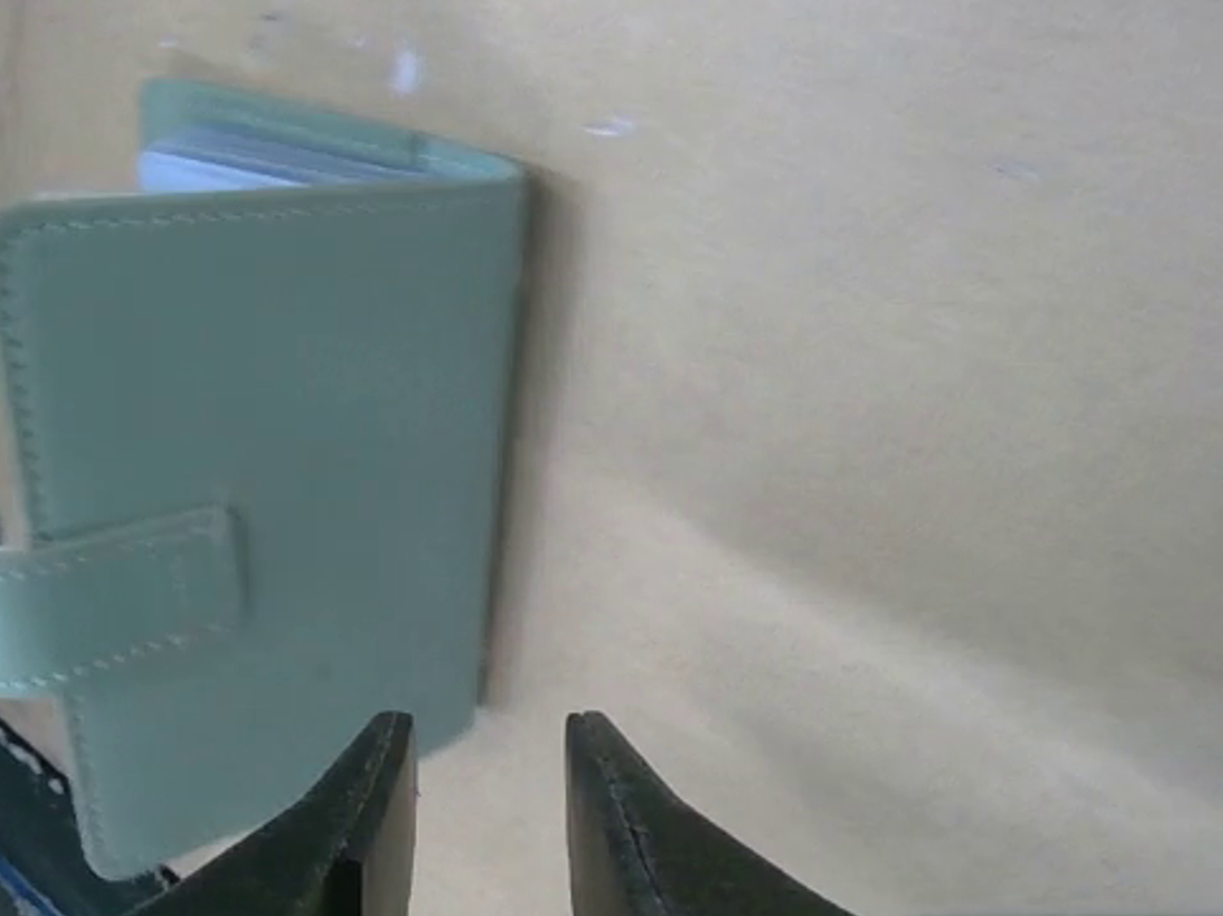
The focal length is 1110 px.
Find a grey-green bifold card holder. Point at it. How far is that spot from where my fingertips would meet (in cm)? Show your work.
Where the fingertips would meet: at (488, 732), depth ≈ 15.0 cm
Grey-green bifold card holder: at (260, 315), depth ≈ 14.6 cm
Forward = object depth − fingertip depth = 14.6 − 15.0 = -0.4 cm
Right of the fingertips ≈ -3.0 cm
Down from the fingertips ≈ -5.5 cm
Straight-line distance = √(forward² + right² + down²) = √((-0.4)² + (-3.0)² + (-5.5)²) = 6.3 cm
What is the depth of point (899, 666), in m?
0.17
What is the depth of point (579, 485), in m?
0.18
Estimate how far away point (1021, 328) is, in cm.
13.8
